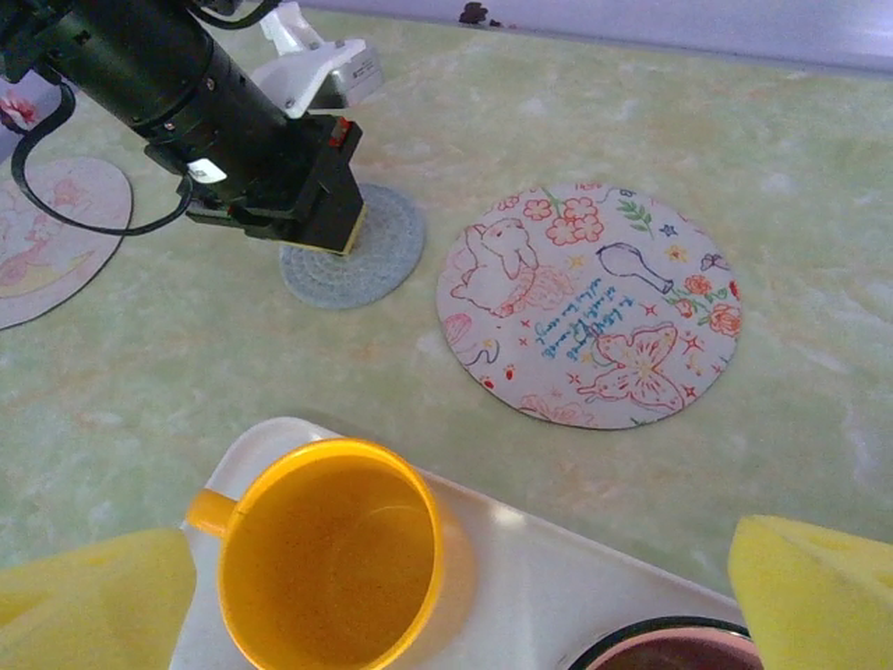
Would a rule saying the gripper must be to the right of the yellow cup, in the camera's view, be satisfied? yes
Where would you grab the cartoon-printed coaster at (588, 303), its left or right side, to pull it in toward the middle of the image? left
